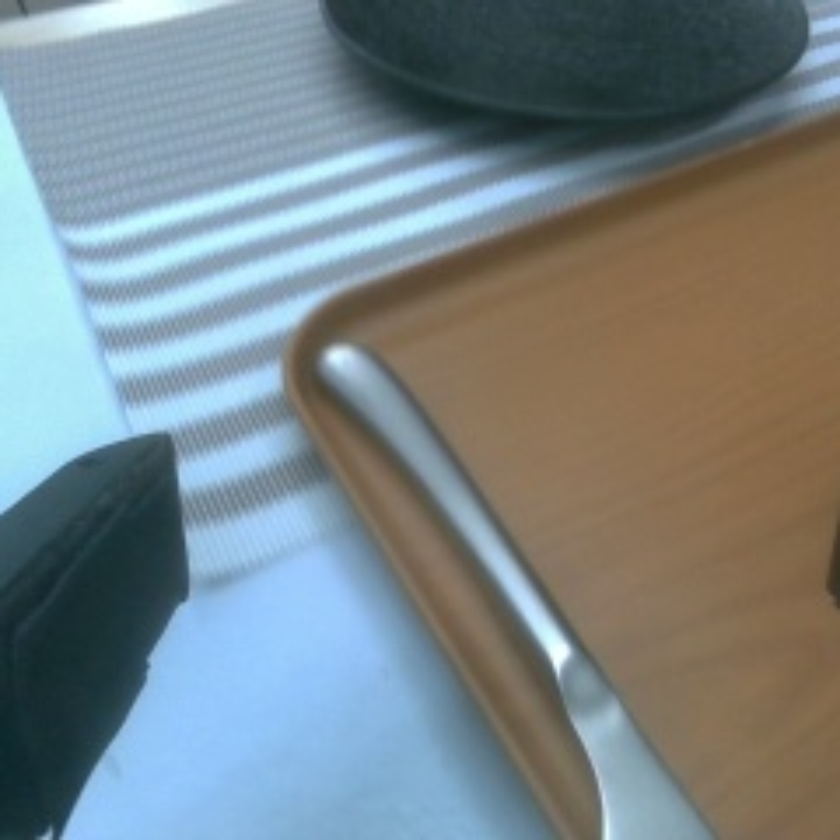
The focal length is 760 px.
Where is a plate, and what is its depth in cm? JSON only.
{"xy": [568, 47], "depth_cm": 32.3}
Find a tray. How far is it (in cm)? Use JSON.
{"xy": [817, 390], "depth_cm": 21.1}
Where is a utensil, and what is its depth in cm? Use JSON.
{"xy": [463, 526], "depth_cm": 17.9}
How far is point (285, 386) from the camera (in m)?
0.20
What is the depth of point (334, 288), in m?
0.24
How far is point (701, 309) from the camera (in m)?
0.23
